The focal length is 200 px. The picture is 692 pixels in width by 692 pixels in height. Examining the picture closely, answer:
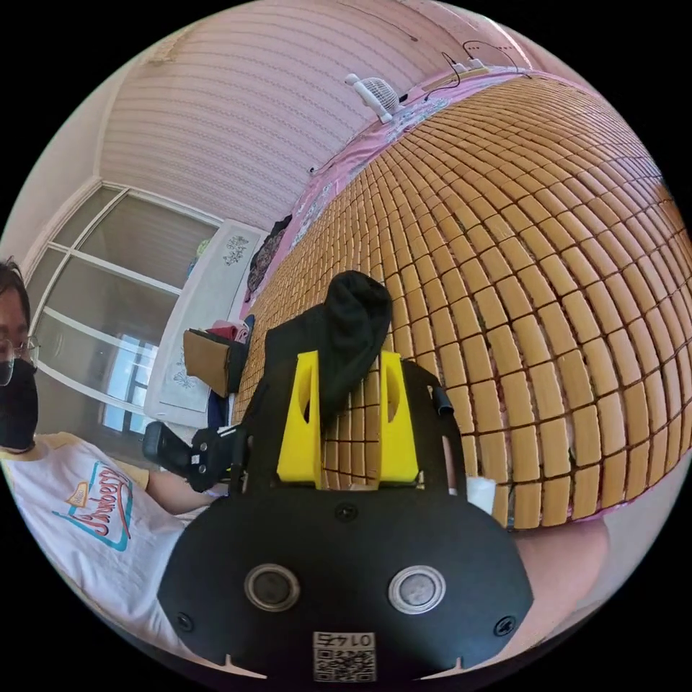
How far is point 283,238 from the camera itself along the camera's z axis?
41.39 inches

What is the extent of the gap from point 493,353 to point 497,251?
0.10 m

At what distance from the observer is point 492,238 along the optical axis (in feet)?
0.47

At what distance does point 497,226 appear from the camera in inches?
5.54

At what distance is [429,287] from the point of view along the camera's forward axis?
19.3 cm

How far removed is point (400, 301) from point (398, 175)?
31.4 centimetres

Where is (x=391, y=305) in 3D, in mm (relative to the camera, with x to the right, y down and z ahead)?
(51, -55, 226)

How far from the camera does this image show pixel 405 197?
273 mm

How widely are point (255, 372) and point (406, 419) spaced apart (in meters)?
0.62

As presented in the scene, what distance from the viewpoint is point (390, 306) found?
8.83 inches

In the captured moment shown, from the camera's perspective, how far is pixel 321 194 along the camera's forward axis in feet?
2.48

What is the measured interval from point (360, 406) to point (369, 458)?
2.27 inches

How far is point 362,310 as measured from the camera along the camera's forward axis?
0.771 feet

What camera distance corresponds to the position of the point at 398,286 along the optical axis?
0.23 m

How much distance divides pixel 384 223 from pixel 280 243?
1.02 m

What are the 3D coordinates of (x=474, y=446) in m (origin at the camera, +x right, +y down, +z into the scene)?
(0.092, 0.067, 0.121)

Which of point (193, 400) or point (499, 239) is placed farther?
point (193, 400)

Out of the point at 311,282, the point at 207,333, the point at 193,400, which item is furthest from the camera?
the point at 193,400

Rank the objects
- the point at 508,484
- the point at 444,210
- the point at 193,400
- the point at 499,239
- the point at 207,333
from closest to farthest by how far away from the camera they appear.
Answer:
1. the point at 508,484
2. the point at 499,239
3. the point at 444,210
4. the point at 207,333
5. the point at 193,400

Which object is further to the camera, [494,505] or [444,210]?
[444,210]

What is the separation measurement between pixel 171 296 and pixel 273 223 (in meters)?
1.10

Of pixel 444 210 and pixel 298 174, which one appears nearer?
pixel 444 210

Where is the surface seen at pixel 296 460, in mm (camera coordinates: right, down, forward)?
(-17, 36, 62)
